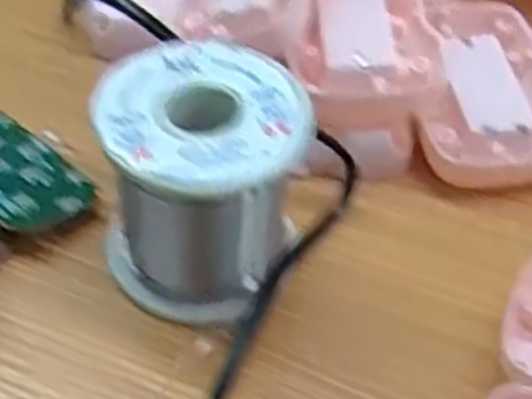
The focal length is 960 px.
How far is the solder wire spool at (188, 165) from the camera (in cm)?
30.0
